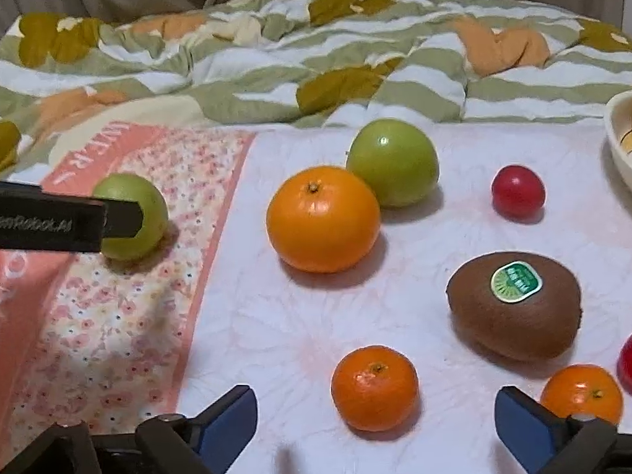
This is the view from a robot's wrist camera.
Scanning the image left to right, which of the kiwi or the small mandarin at [374, 388] would the arm reach last? the kiwi
If the small mandarin at [374, 388] is to end up where the kiwi is now, must it go right or left in the camera view? right
